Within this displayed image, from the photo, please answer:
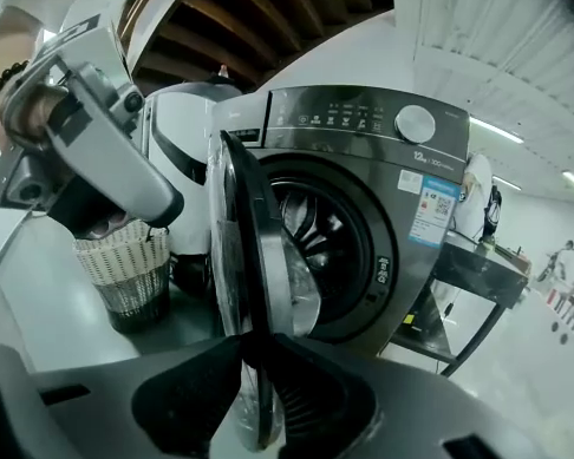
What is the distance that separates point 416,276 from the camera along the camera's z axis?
301mm

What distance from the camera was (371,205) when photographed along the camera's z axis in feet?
1.046

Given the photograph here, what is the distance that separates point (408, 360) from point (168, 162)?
144.8 cm

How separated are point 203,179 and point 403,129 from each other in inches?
28.89

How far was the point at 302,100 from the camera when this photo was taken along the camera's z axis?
325mm

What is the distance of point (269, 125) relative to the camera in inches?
14.39

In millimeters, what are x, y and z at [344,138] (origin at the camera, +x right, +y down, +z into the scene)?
(106, -164, 310)

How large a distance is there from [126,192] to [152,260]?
26.49 inches

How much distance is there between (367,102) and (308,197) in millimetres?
215

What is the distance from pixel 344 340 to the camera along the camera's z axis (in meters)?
0.395

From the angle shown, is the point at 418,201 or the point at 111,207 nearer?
the point at 111,207

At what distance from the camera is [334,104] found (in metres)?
0.303

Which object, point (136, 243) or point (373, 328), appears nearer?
point (373, 328)

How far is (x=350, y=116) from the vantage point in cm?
29.7

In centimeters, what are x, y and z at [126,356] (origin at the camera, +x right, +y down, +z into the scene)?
(-61.4, 49.7, 42.5)

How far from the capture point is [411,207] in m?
0.285

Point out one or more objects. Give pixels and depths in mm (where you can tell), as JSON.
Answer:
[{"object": "dark stand", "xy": [481, 279]}, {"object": "dark grey washing machine", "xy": [374, 220], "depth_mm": 322}]

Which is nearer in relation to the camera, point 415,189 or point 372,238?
point 415,189
